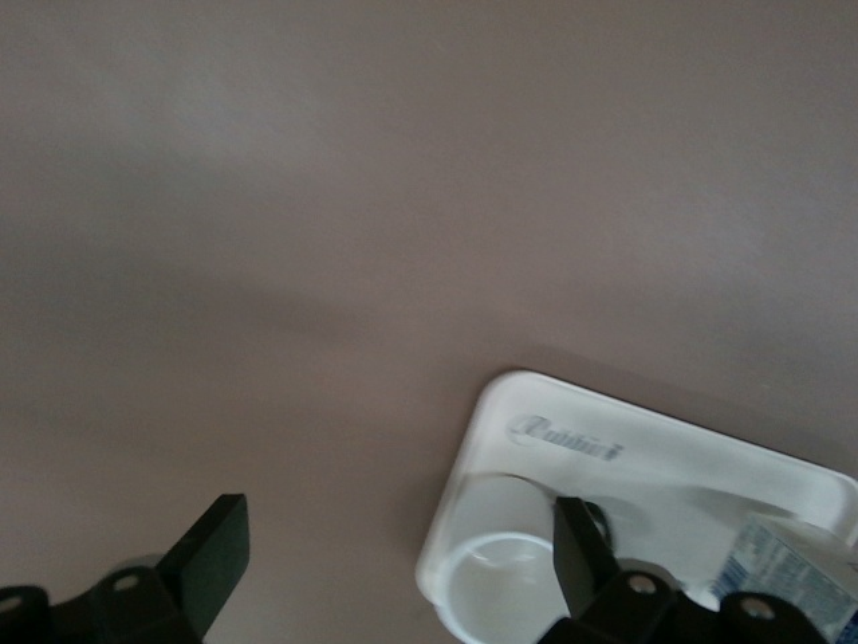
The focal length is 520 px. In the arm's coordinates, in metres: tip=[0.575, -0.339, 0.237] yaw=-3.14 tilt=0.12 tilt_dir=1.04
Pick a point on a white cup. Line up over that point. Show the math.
White cup: at (519, 591)
Where the gripper would land: (438, 349)
Error right in the image ≈ 0.062 m
Error up in the image ≈ -0.188 m
Image right, in the arm's axes = (cos(yaw), sin(yaw)) = (cos(-3.14), sin(-3.14)) = (-1.000, -0.002)
Image up, in the arm's axes = (-sin(yaw), cos(yaw)) = (0.002, -1.000)
Move = error right × image right + error up × image up = 0.062 × (-1.000, -0.002) + (-0.188) × (0.002, -1.000) = (-0.062, 0.188) m
Target = tip + move = (0.575, -0.339) + (-0.062, 0.188) = (0.513, -0.151) m
Distance to move = √((-0.062)² + 0.188²) = 0.198 m
Already lined up (within 0.02 m)? 0.198 ≥ 0.02, so no
